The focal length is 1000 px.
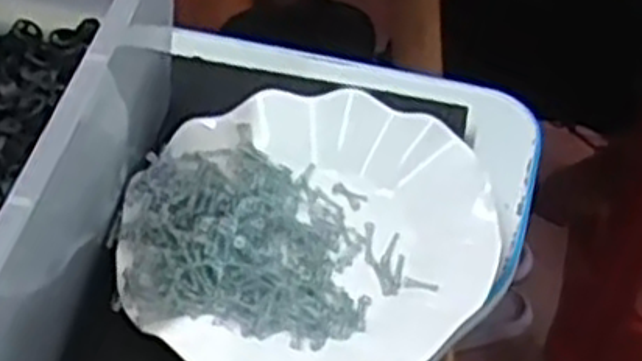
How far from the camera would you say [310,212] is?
0.524 meters

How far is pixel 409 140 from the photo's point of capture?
546 millimetres

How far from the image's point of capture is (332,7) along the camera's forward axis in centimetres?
143.1

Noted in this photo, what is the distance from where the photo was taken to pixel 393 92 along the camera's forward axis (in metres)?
0.588

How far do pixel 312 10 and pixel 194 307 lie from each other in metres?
1.017

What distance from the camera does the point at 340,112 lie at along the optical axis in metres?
0.556

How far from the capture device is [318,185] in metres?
0.536

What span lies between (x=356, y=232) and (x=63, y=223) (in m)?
0.143

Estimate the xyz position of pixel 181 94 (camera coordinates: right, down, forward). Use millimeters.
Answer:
(-83, -52, 603)

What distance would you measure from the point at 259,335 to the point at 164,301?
4.7 cm

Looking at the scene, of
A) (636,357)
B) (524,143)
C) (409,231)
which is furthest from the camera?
(636,357)

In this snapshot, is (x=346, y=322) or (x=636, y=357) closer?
(x=346, y=322)

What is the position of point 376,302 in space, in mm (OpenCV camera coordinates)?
(27, 60, 487)

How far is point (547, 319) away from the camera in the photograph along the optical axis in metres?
1.288

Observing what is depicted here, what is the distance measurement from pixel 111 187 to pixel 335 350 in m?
0.142

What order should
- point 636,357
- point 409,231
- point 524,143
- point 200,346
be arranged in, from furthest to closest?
point 636,357 → point 524,143 → point 409,231 → point 200,346

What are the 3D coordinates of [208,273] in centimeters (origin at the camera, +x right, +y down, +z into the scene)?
(-5.3, 4.4, 48.0)

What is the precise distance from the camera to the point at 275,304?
48.1 centimetres

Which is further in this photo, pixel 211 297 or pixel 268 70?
pixel 268 70

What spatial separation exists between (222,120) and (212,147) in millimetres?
20

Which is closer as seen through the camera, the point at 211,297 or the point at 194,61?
the point at 211,297

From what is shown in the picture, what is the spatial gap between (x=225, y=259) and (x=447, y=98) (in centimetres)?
18.5

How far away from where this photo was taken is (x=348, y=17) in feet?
4.740
